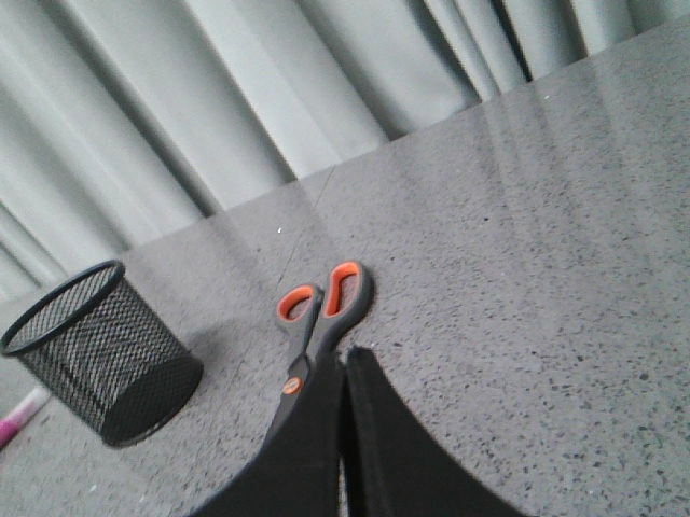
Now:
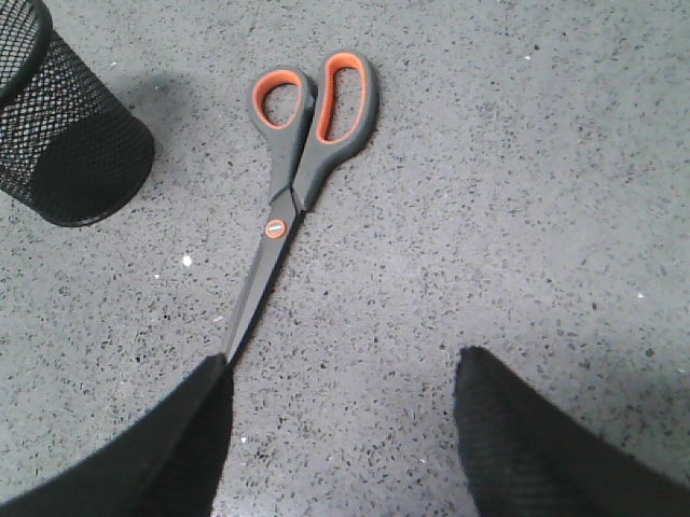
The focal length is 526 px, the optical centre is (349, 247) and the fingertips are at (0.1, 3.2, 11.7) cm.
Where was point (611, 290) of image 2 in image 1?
[591, 341]
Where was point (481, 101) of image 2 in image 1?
[451, 260]
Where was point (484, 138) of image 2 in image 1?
[458, 279]
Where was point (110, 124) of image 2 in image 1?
[173, 362]
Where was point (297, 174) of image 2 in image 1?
[309, 344]
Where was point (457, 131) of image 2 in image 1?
[436, 282]
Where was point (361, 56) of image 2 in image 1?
[356, 261]
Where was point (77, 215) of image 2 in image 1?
[133, 430]
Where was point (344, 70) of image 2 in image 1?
[347, 277]
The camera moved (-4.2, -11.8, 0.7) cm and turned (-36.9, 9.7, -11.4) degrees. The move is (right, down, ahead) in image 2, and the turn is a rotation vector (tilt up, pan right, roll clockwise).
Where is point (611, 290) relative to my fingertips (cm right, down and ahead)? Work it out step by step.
Match in image 1: (591, 341)
Lens distortion: small
Corrected for the turn = (591, 341) rotated by (36.9, -9.7, 11.4) degrees = (513, 29)
Shift in y = 29 − 290 = -261 px
Pixels from centre = 29 − 247 = -218 px
Depth = (focal length × move down − pixels from centre × move ahead) / shift = (526 × (-11.8) − (-218) × 0.7) / (-261) = (-6206.8 − (-152.6)) / (-261) = -6054.2 / (-261) = 23.2 cm
Right of the camera = (x − centre x) × depth / focal length = (611 − 349) × 23.2 / 526 = 11.6 cm
Down from the camera = (y − centre y) × depth / focal length = (290 − 247) × 23.2 / 526 = 1.9 cm
Offset = (right, down, depth) − fingertips = (11.6, 1.9, 23.2) − (0.1, 3.2, 11.7) = (11.5, -1.3, 11.5) cm
If I closed now, would that point be between the fingertips? no
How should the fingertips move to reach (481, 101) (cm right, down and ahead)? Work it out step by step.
Match in image 1: (451, 260)
Lens distortion: small
Corrected for the turn = (451, 260) rotated by (36.9, -9.7, 11.4) degrees = (403, -105)
Shift in y = -105 − 101 = -206 px
Pixels from centre = -105 − 247 = -352 px
Depth = (focal length × move down − pixels from centre × move ahead) / shift = (526 × (-11.8) − (-352) × 0.7) / (-206) = (-6206.8 − (-246.4)) / (-206) = -5960.4 / (-206) = 28.9 cm
Right of the camera = (x − centre x) × depth / focal length = (481 − 349) × 28.9 / 526 = 7.3 cm
Down from the camera = (y − centre y) × depth / focal length = (101 − 247) × 28.9 / 526 = -8.0 cm
Offset = (right, down, depth) − fingertips = (7.3, -8.0, 28.9) − (0.1, 3.2, 11.7) = (7.2, -11.2, 17.2) cm
If I closed now, would that point be between the fingertips? no
